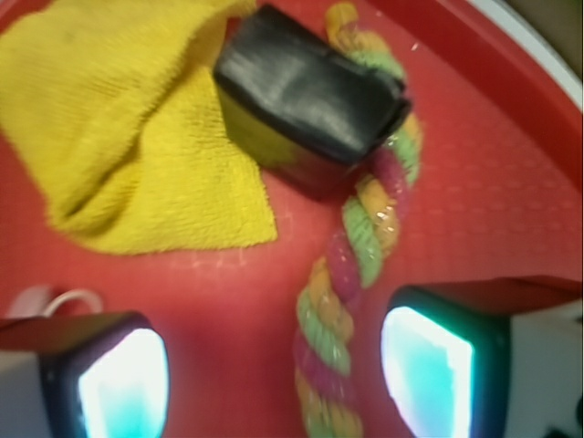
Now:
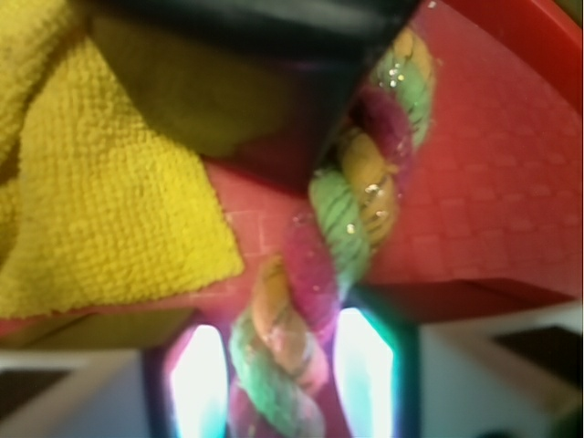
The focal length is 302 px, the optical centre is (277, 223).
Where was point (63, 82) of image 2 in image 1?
[174, 108]
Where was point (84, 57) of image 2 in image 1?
[187, 92]
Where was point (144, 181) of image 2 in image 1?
[221, 173]
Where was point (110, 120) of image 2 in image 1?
[202, 132]
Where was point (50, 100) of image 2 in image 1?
[166, 119]
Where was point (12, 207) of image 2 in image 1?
[135, 184]
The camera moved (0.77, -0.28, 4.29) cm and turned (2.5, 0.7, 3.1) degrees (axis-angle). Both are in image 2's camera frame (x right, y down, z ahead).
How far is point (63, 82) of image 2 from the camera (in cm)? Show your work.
Match in image 1: (174, 108)
Lens distortion: too large to triangulate
Estimated depth ≈ 6.1 cm
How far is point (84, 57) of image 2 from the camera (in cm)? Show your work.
Match in image 1: (187, 92)
Lens distortion: too large to triangulate
Estimated depth ≈ 6.1 cm
